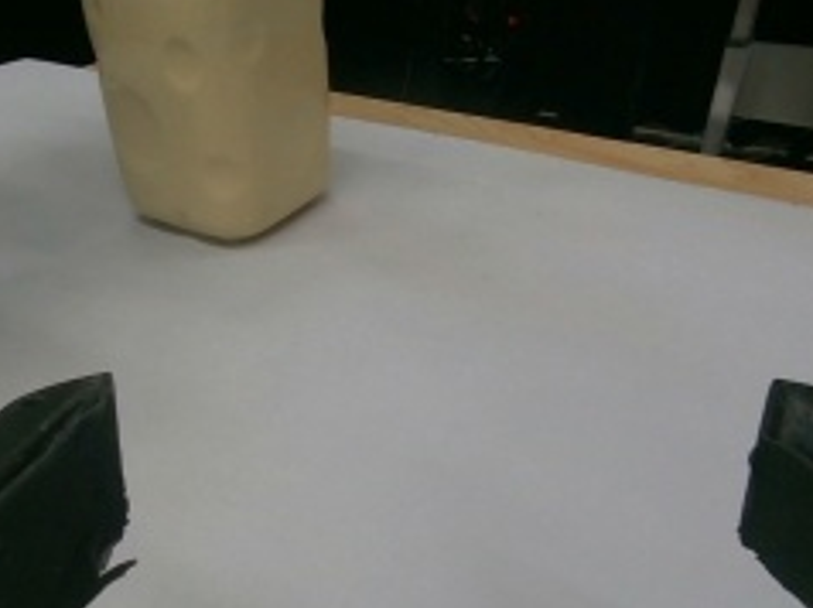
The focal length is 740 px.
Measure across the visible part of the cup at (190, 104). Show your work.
True span: about 10.0 cm
Opposite edges: (104, 104), (329, 104)
Span in pixels = 329 - 104 = 225 px
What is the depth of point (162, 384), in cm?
26.3
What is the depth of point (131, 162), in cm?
34.1
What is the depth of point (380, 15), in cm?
154.8
